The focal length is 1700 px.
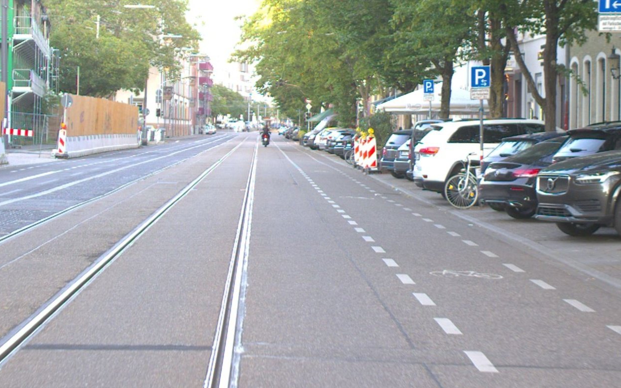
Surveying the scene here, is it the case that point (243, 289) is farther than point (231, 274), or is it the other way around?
point (231, 274)

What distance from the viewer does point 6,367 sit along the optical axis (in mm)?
10740

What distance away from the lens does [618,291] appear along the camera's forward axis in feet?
56.3

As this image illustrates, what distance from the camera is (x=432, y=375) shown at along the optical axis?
10.8m

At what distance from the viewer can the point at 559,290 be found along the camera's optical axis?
55.7 feet

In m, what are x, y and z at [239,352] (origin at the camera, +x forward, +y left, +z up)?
(11.58, 0.49, -1.07)

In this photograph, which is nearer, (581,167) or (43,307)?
(43,307)

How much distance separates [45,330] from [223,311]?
175 centimetres

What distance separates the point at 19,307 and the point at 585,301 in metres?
5.36

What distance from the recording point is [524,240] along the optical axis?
24.3m

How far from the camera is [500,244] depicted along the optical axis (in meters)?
23.2

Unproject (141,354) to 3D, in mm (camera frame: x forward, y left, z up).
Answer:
(11370, 1126, -1064)

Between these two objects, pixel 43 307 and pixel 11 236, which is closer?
pixel 43 307

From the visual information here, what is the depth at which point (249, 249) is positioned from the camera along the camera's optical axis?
20505 millimetres

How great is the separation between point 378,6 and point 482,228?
28.9 m

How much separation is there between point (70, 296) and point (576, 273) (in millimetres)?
6575

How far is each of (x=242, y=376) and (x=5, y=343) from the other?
227 centimetres

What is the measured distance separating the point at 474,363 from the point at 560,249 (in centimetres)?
1086

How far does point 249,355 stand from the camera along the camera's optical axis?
11.5 m

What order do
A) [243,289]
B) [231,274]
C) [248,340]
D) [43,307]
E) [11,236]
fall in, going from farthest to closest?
[11,236], [231,274], [243,289], [43,307], [248,340]

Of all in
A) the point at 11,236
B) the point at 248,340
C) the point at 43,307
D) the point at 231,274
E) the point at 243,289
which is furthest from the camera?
the point at 11,236

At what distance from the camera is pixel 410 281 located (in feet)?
56.4

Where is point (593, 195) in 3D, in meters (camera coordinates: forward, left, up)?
(22.43, -3.74, -0.03)
